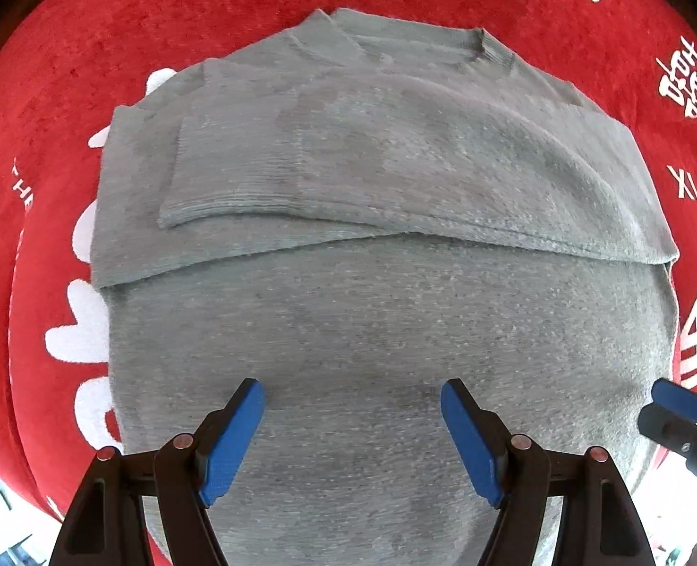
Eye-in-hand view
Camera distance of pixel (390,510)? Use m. 0.104m
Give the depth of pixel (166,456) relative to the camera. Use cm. 6.0cm
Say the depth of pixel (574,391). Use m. 0.120m
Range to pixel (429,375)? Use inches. 5.0in
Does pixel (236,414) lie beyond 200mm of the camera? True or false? False
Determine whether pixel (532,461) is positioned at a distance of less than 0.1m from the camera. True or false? True
